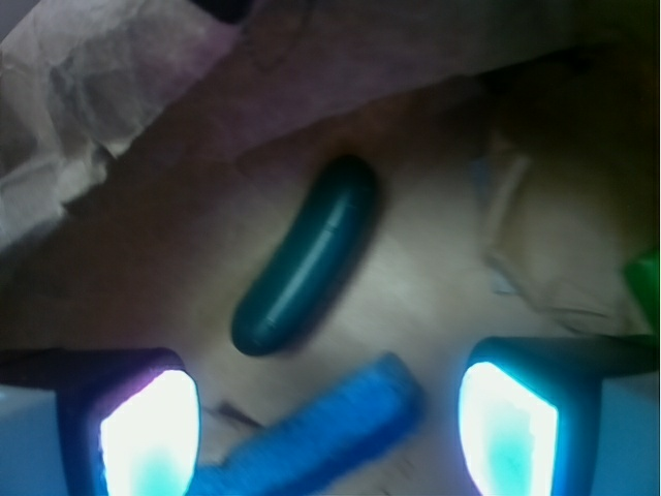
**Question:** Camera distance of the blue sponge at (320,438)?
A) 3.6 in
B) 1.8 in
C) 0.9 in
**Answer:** A

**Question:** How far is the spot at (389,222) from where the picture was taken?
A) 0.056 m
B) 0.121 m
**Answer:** B

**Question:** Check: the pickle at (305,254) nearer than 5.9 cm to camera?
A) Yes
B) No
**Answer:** B

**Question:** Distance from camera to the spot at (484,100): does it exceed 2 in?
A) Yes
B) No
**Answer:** A

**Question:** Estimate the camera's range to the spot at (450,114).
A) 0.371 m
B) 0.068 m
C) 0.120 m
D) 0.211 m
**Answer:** C

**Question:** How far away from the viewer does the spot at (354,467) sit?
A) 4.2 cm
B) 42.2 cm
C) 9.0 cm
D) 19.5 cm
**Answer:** C

